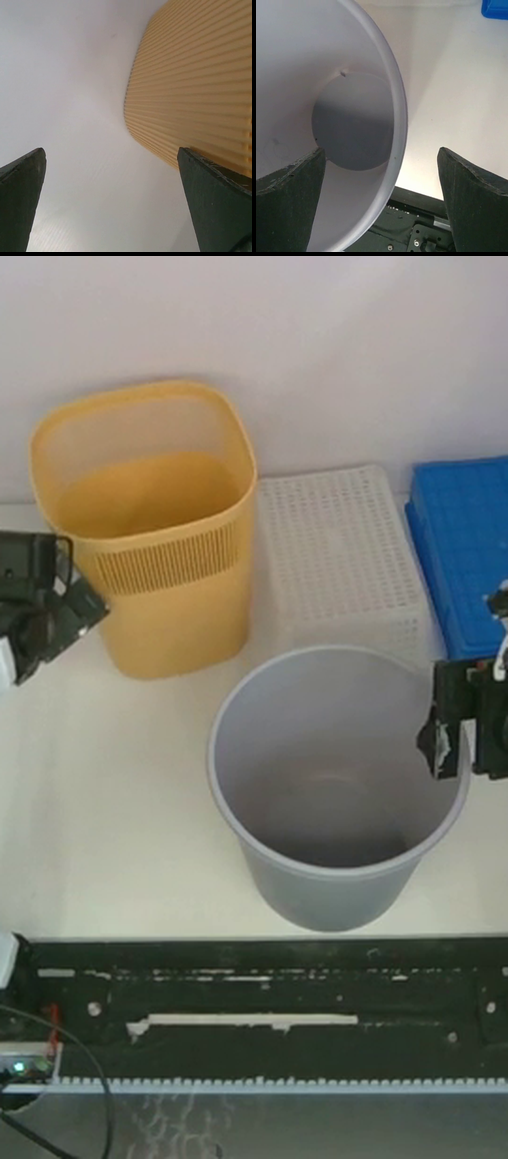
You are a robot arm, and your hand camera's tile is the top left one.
From the lens, the yellow basket near (x=232, y=78) is about thirteen centimetres away.
Of the point at (x=127, y=83) and the point at (x=58, y=13), nearest the camera position is the point at (x=58, y=13).
Looking through the camera, the point at (x=148, y=83) is about twenty-two centimetres away.
The direct distance between the yellow basket near (x=232, y=78) and the point at (x=98, y=150) works out to nineteen centimetres.
